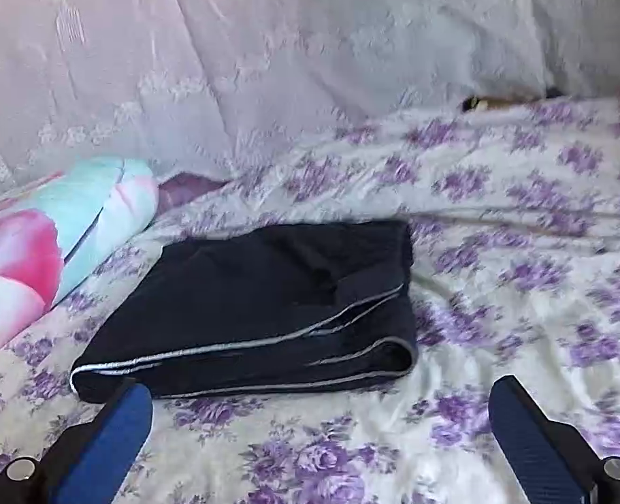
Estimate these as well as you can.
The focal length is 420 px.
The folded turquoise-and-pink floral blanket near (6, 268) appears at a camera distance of 34.8cm.
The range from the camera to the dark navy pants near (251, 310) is 29.7cm.
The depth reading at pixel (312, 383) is 24.8cm.
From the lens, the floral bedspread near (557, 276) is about 30.9cm away.
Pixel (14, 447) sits 22.4cm from the camera.
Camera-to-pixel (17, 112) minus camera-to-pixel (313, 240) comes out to 25.2cm.
